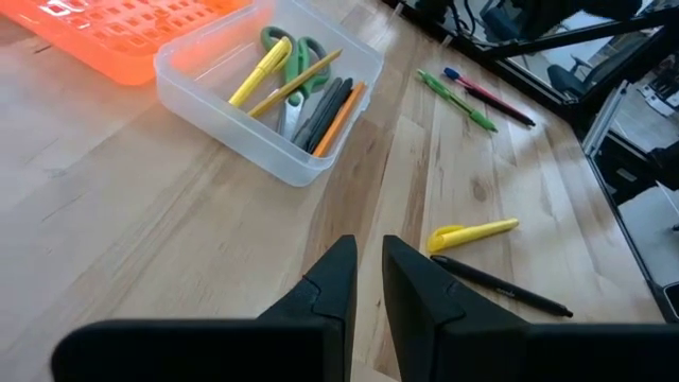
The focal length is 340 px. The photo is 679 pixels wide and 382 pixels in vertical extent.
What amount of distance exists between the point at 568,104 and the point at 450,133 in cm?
42.5

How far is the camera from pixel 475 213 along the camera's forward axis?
337 millimetres

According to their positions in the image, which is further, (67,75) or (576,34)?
(576,34)

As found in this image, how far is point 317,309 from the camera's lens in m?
0.062

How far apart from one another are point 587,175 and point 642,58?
0.246 m

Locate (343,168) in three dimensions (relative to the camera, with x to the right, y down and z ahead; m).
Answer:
(0.001, -0.022, 0.290)

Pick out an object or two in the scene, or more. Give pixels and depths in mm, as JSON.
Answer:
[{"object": "supply box", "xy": [212, 111], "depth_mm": 221}, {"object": "yellow marker", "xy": [473, 233], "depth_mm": 302}]

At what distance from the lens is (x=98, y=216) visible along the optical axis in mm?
177

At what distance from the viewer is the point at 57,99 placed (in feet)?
0.684

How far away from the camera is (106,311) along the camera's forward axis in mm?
153

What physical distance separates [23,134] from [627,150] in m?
0.922

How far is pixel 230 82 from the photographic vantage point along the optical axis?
11.28 inches

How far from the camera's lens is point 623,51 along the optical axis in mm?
617

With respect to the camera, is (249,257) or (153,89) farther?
(153,89)

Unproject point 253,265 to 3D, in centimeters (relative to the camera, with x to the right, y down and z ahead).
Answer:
(-5.1, 4.2, 19.9)

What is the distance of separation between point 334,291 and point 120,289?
0.462ft

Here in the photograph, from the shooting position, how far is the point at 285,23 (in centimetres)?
36.8
